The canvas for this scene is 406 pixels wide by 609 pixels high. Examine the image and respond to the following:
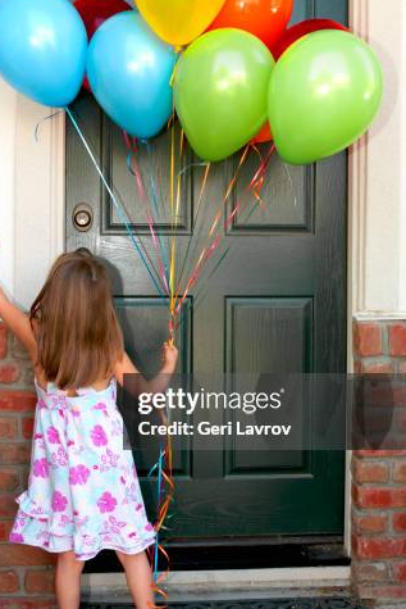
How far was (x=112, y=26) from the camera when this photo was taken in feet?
6.02

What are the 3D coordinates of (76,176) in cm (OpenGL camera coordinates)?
(-44, 44, -235)

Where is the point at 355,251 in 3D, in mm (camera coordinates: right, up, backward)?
(529, 183, -2398)

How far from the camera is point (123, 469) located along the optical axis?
2022 millimetres

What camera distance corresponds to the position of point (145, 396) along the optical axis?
93.8 inches

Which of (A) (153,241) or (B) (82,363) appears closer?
(B) (82,363)

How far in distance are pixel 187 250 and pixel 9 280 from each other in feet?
2.03

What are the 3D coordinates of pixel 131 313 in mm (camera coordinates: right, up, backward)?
(-252, -31, -2412)

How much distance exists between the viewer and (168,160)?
2.39 m

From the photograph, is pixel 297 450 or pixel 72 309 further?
pixel 297 450

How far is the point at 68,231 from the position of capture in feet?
7.73

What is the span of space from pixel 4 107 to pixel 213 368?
114cm

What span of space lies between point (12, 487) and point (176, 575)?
648 mm

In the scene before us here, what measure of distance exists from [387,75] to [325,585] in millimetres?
1766

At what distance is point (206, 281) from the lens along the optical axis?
243 cm

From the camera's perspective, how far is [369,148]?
7.63ft

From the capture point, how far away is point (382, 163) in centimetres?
233

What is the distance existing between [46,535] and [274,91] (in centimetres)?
141

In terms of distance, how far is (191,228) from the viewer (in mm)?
2420

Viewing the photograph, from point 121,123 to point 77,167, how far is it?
1.35ft
